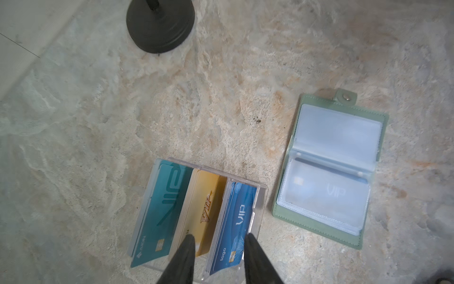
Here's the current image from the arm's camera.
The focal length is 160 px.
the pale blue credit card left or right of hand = right
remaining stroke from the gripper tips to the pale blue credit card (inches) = 3.4
